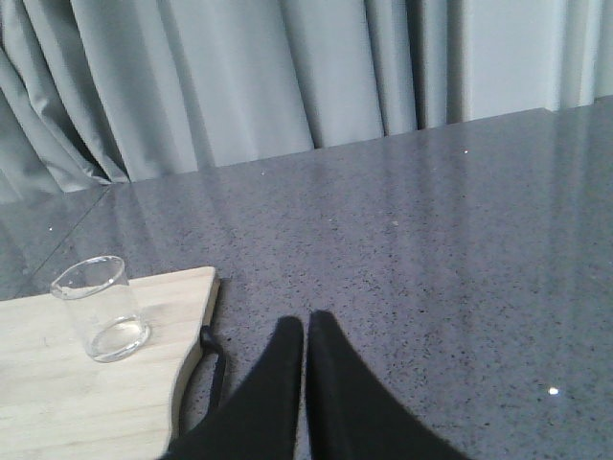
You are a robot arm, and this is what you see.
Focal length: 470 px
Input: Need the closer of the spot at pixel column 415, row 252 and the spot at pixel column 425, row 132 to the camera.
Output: That would be the spot at pixel column 415, row 252.
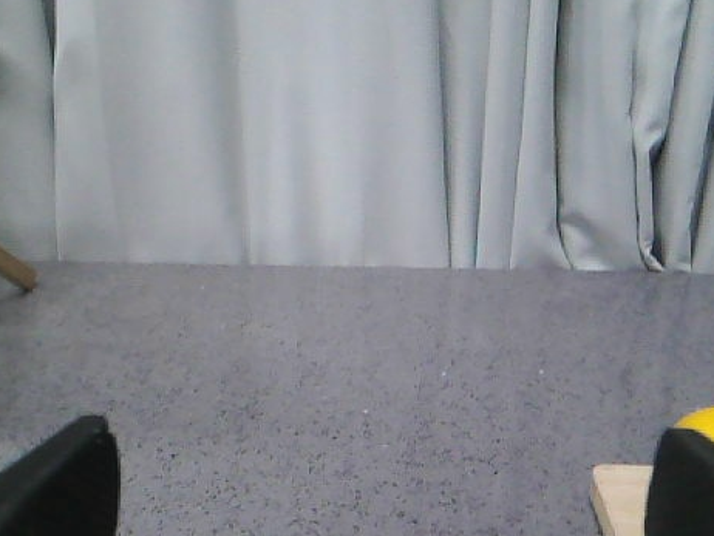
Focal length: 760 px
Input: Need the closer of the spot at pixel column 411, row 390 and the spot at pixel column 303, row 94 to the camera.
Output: That would be the spot at pixel column 411, row 390.
